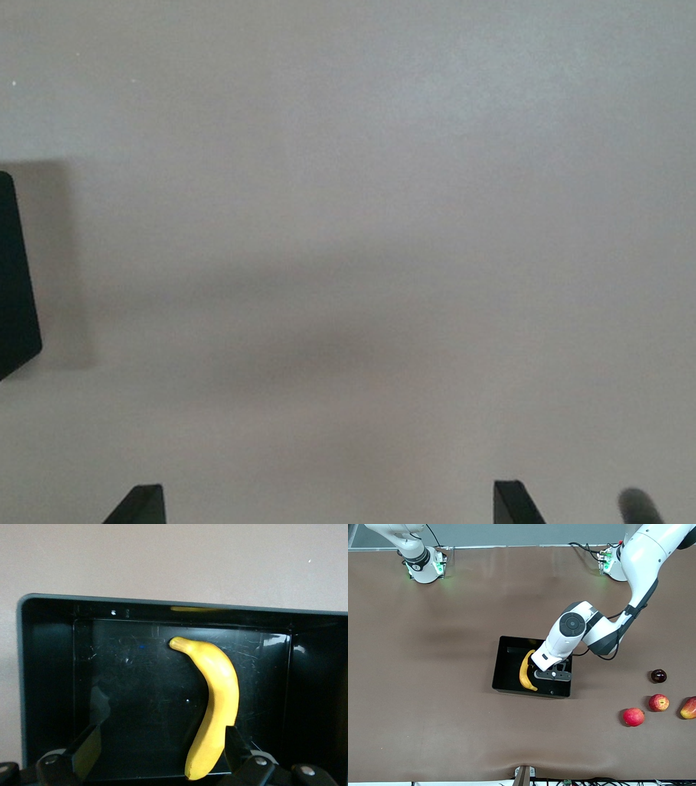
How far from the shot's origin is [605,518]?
67.6 centimetres

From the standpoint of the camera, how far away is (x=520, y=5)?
58.1 cm

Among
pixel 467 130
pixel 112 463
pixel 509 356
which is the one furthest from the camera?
pixel 112 463

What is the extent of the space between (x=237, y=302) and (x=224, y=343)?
5.6 cm

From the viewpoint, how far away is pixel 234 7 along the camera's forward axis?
23.92 inches

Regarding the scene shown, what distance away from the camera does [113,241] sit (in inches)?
26.29

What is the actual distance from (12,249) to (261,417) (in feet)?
1.141

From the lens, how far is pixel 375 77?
0.607 meters

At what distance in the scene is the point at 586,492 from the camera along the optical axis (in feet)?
2.203

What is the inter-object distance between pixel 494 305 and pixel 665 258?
197mm

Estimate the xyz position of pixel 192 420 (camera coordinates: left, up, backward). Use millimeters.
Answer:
(197, -200, -702)

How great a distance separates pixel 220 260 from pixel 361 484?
0.331 meters

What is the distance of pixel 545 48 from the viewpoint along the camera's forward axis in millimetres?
586

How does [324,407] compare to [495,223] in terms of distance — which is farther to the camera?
[324,407]

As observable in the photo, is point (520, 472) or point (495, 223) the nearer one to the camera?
point (495, 223)

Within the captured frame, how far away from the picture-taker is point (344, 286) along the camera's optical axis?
652 mm

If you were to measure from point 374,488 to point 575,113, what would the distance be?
19.83 inches

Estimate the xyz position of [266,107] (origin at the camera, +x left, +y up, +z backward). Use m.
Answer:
(0.090, 0.168, -0.623)

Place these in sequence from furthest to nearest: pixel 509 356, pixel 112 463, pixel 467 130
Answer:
pixel 112 463, pixel 509 356, pixel 467 130

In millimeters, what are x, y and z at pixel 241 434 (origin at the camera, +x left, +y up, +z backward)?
(135, -218, -700)

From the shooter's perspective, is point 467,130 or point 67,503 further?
point 67,503

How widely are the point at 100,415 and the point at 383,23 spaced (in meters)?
0.581

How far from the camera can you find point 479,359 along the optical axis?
0.653 meters
